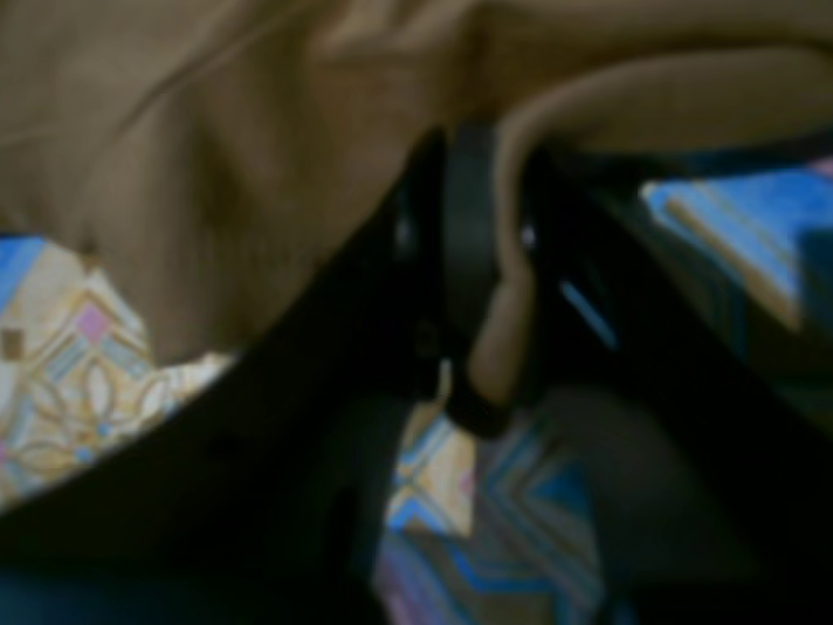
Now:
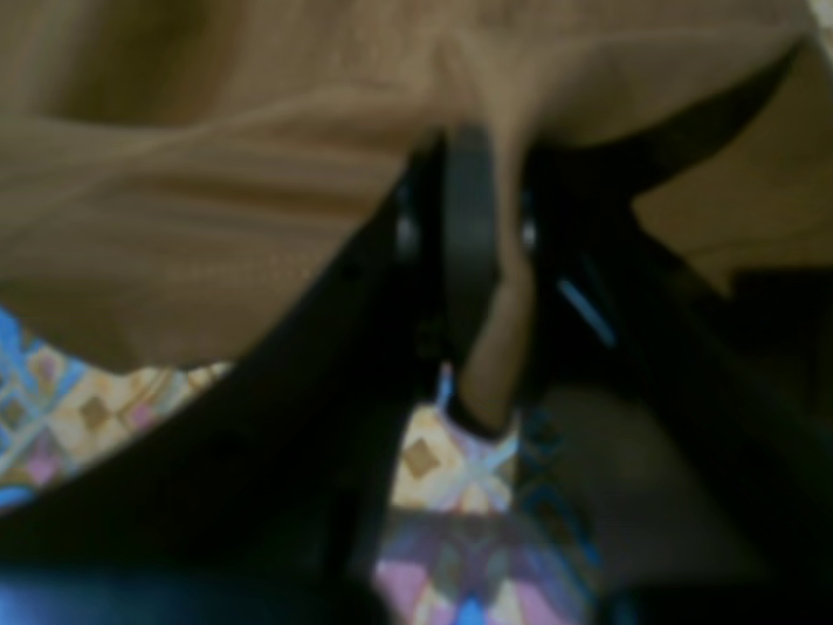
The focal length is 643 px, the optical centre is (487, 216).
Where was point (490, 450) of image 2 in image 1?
hidden
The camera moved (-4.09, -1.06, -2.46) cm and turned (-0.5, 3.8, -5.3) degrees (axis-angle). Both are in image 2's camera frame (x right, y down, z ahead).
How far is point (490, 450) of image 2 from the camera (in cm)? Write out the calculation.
In image 1: hidden, so can't triangulate
Estimated depth ≈ 15.1 cm
